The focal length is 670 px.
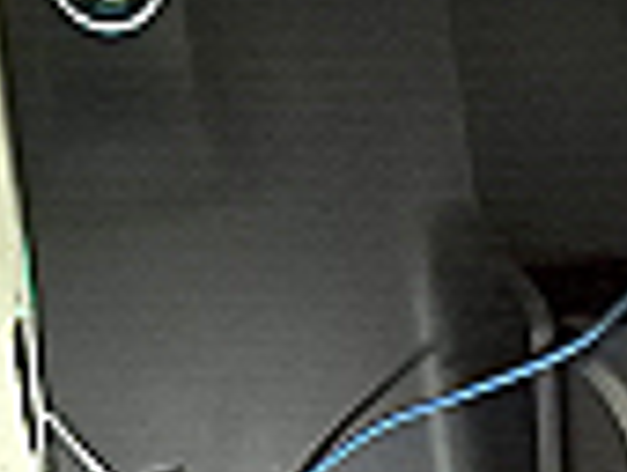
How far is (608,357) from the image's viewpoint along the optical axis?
30.1 centimetres

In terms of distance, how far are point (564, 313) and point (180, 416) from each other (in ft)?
0.635

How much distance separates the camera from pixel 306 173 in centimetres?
34.7

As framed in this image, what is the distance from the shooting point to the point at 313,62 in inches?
13.68

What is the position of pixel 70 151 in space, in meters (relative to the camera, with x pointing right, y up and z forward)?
(-0.118, 0.041, 0.317)

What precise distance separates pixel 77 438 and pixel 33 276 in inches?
3.15

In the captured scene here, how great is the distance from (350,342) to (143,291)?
0.109 metres

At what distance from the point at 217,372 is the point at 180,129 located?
124mm

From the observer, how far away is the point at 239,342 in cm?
34.0

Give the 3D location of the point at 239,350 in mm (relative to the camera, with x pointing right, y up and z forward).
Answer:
(-38, -58, 340)

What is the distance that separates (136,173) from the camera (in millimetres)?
327

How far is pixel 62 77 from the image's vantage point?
311mm

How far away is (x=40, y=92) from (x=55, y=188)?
46 millimetres

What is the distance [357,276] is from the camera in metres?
0.352

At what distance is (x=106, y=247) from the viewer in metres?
0.325

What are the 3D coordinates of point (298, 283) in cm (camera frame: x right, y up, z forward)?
(-0.8, -2.5, 34.6)

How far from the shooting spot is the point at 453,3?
1.336 feet
